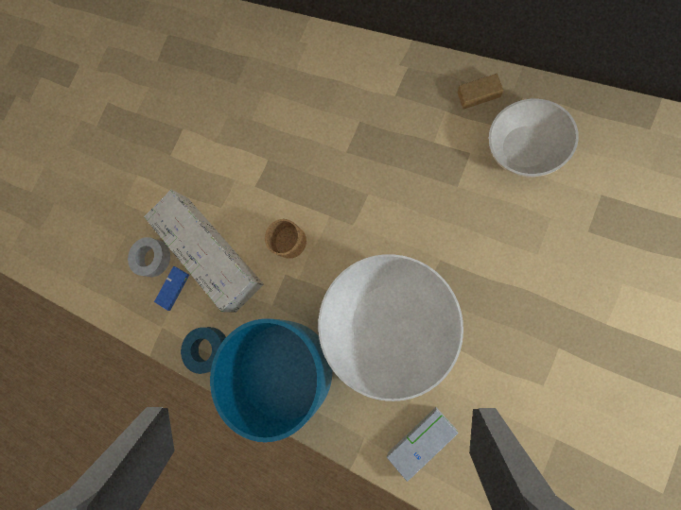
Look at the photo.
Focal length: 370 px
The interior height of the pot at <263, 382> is 6.5 cm.
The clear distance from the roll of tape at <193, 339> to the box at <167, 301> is 5.4 cm.
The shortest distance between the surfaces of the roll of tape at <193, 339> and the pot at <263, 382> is 1.9 cm.
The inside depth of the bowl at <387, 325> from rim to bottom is 5.5 cm.
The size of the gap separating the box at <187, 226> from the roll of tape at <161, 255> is 1.6 cm.
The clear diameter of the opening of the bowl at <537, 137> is 9.6 cm.
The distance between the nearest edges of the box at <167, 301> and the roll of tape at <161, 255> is 1.3 cm.
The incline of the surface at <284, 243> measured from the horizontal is 0°.
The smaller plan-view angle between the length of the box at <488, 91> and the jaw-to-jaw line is 13°.
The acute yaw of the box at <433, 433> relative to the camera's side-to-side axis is 43°.
